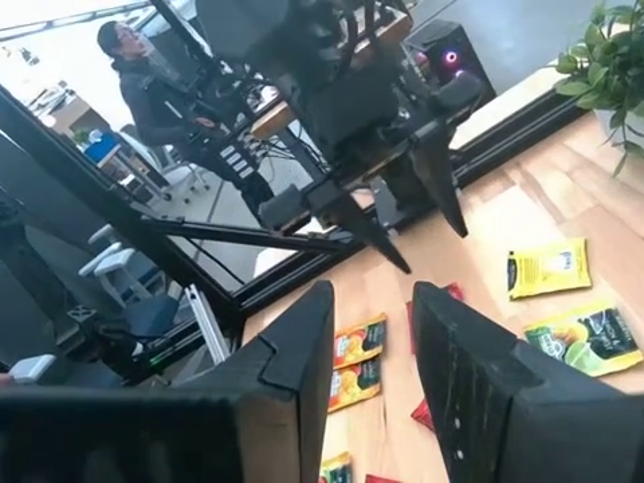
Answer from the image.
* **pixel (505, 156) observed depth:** 60 centimetres
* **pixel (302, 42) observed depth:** 28 centimetres
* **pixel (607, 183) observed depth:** 46 centimetres
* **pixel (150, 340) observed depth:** 87 centimetres
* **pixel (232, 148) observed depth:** 204 centimetres
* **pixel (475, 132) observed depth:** 70 centimetres
